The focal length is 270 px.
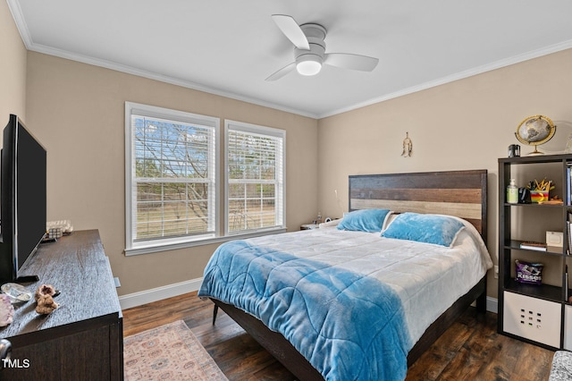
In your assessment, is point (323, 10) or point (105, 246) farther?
point (105, 246)

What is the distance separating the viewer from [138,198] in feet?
10.2

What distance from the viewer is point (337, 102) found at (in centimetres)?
416

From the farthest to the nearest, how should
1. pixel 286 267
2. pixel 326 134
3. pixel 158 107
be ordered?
pixel 326 134 → pixel 158 107 → pixel 286 267

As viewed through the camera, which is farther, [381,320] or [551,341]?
[551,341]

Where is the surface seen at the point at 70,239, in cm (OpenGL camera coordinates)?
(-174, -39, -220)

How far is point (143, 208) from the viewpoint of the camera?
3.16 metres

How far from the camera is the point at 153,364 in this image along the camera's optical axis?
2.03 meters

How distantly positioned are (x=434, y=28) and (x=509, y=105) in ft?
4.30

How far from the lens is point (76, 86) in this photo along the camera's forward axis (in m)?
2.71

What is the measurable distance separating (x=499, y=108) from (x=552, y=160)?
84 cm

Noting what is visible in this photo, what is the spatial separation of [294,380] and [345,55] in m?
2.46

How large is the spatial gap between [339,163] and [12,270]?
409cm

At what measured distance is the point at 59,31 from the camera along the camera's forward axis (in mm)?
2285

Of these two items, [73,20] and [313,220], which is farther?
[313,220]

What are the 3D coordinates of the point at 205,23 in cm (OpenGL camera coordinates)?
(-64, 132, -216)

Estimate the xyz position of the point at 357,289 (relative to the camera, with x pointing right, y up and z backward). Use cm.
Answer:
(40, -56, -155)

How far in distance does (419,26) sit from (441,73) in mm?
1161

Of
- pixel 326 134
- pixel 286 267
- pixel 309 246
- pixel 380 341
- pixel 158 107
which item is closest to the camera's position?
pixel 380 341

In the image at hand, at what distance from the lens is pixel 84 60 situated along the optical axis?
2723mm

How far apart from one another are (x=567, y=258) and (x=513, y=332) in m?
0.83

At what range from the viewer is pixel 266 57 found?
2713mm

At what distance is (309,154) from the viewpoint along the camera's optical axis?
4.83 meters
